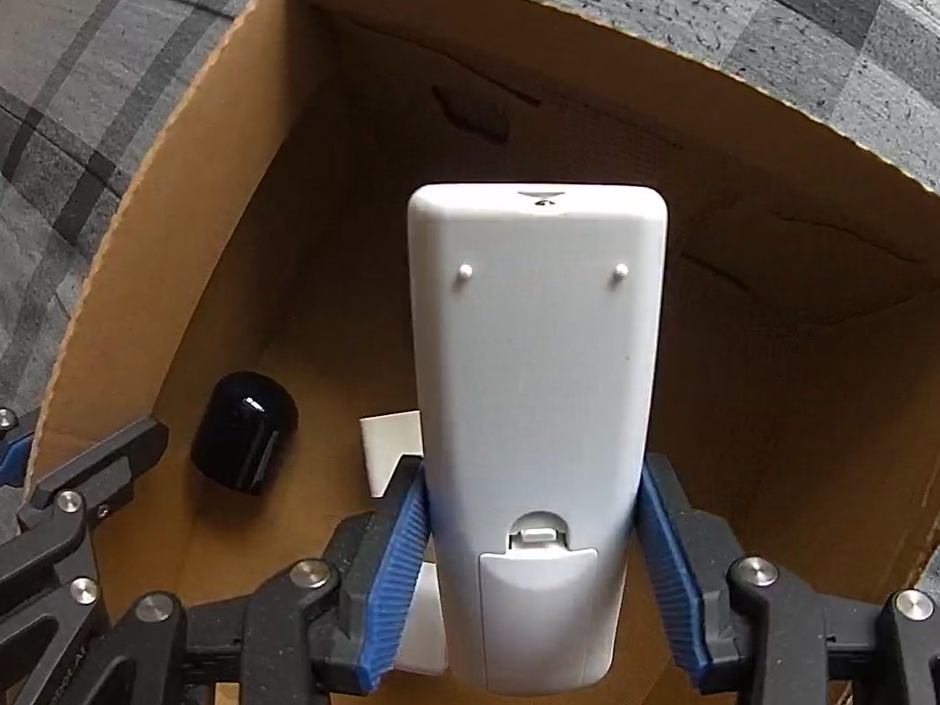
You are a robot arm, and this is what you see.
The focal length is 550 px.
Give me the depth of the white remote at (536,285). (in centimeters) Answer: Estimated at 9.2 centimeters.
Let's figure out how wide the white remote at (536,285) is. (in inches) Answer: roughly 1.7 inches
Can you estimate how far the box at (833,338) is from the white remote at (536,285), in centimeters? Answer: Roughly 14.9 centimeters.
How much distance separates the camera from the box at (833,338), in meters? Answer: The camera is 0.187 meters from the box at (833,338).
